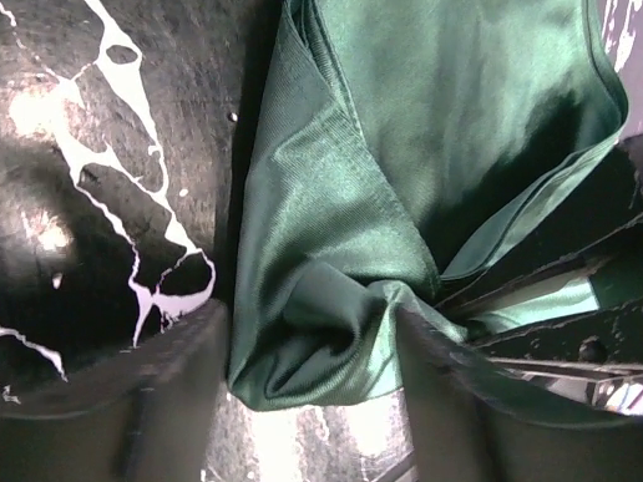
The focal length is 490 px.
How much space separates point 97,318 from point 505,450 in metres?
0.105

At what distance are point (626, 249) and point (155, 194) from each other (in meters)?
0.149

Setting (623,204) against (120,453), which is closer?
(120,453)

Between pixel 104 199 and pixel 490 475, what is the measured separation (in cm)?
10.5

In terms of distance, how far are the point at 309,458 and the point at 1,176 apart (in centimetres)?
15.7

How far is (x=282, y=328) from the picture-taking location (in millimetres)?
158

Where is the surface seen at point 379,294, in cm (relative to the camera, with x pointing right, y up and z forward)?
(1.9, -1.8, 16.2)

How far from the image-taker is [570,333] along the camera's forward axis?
154 mm

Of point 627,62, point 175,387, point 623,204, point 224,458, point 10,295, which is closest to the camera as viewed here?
point 175,387

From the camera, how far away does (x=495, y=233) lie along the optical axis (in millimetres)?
225

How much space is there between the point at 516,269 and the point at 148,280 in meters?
0.125

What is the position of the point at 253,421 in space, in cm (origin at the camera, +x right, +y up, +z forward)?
(-2.5, -6.6, 17.4)

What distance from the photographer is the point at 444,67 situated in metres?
0.198

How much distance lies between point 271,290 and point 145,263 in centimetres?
3.9

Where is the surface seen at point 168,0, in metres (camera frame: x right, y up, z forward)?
(-0.038, 0.060, 0.121)

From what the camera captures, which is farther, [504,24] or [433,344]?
[504,24]

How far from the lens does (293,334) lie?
0.159m

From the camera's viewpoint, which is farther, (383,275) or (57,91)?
(383,275)

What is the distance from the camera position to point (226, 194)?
14.5 cm

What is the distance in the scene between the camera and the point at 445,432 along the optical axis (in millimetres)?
93

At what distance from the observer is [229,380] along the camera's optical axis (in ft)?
0.515

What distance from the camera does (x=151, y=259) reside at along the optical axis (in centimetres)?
13.4

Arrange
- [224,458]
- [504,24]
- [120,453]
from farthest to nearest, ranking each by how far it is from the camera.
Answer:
[504,24] > [224,458] > [120,453]
